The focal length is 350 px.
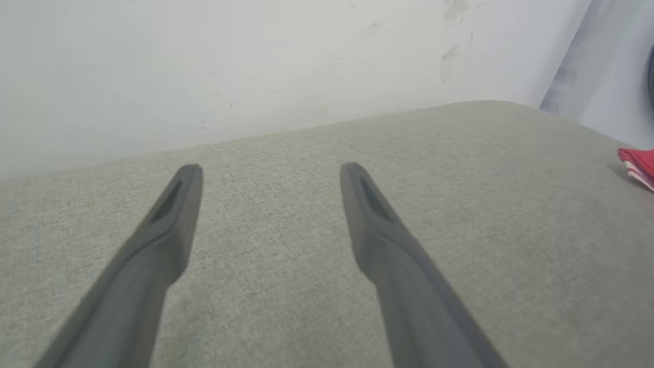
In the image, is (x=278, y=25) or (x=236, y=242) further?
(x=278, y=25)

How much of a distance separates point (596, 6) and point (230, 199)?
0.98 meters

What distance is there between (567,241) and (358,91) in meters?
0.39

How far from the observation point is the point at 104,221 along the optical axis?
0.19m

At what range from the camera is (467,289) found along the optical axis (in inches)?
7.80

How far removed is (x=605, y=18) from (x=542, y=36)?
17.4 centimetres

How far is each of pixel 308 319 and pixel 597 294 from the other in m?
0.16

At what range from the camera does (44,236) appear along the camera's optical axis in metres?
0.18

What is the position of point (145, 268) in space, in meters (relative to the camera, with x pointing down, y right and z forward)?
(0.016, -0.034, 0.065)

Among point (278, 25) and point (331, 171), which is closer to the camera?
point (331, 171)

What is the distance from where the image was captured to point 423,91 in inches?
26.33

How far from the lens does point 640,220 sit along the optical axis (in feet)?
0.94

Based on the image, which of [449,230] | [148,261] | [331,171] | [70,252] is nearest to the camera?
[148,261]

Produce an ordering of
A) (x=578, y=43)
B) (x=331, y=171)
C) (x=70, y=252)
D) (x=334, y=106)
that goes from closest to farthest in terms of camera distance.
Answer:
(x=70, y=252) < (x=331, y=171) < (x=334, y=106) < (x=578, y=43)

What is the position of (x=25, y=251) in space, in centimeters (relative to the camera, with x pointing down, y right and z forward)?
(3.6, -15.6, 16.6)

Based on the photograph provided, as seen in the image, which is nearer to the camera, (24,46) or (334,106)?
(24,46)

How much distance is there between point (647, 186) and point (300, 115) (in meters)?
0.39

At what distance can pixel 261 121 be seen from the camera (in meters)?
0.50

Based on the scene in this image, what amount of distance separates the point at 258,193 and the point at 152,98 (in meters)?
0.24

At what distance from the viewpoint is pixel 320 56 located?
49.2cm

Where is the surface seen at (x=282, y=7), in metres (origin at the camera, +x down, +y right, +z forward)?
(-0.222, -0.055, 0.418)

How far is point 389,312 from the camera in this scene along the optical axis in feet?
0.26

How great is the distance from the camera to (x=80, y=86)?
332mm
